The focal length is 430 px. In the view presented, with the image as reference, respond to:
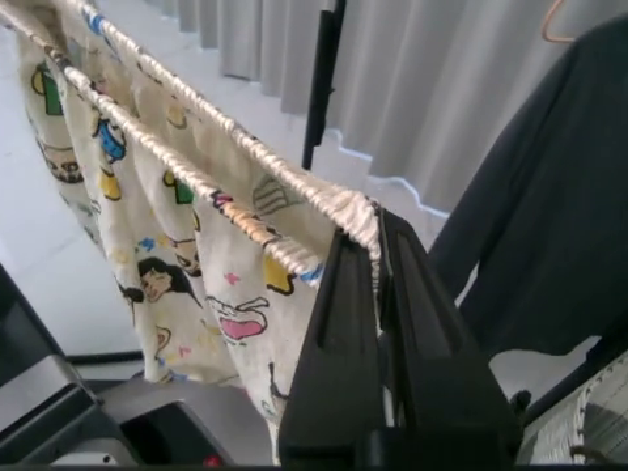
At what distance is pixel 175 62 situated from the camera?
2052 mm

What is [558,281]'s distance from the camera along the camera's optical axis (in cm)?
61.2

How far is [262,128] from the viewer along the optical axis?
1779 millimetres

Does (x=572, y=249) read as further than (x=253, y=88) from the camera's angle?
No

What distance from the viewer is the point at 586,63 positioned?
41.5cm

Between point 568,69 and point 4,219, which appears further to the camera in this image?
point 4,219

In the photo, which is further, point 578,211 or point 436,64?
point 436,64

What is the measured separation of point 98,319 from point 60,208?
428 millimetres

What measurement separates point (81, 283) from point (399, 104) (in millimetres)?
1124

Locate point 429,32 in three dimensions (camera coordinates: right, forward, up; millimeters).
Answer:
(351, 1264, 619)

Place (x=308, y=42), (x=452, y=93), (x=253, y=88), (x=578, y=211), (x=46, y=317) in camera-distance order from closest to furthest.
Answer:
(x=578, y=211) → (x=46, y=317) → (x=452, y=93) → (x=308, y=42) → (x=253, y=88)

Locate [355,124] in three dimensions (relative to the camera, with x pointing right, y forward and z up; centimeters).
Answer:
(16.2, 166.7, 43.7)

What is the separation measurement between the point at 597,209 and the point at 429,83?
0.972 metres

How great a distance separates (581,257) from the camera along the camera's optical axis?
1.867 ft

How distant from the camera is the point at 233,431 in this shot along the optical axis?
2.392 ft

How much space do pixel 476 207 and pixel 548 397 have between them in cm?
46.8

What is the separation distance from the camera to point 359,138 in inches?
66.39

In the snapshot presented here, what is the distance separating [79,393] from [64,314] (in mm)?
676

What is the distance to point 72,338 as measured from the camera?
1.052 m

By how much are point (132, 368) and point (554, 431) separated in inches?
35.06

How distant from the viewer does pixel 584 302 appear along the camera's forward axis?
25.11 inches

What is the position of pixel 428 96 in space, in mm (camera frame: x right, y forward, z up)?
(383, 1397, 467)

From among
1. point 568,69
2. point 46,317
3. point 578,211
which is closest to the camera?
point 568,69
